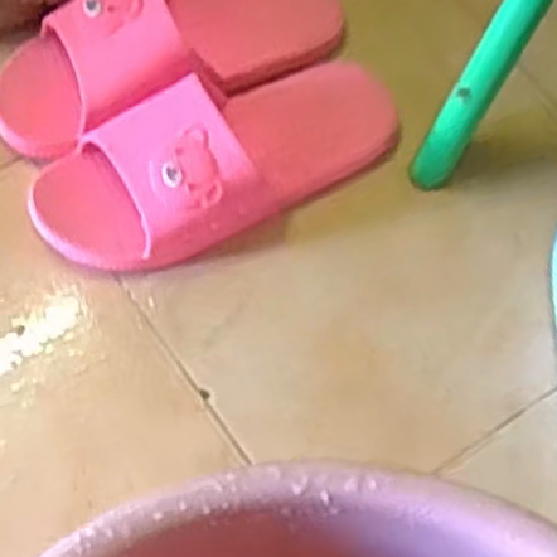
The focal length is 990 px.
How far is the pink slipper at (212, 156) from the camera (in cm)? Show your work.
Edges: (46, 243), (369, 74)
Real size across the line of sight: about 21.5 cm
Size in pixels = sqrt((369 - 46)^2 + (243 - 74)^2) = 365 px
Distance from the camera = focal length * real size / size in pixels = 990 * 21.5 / 365 = 58.3 cm
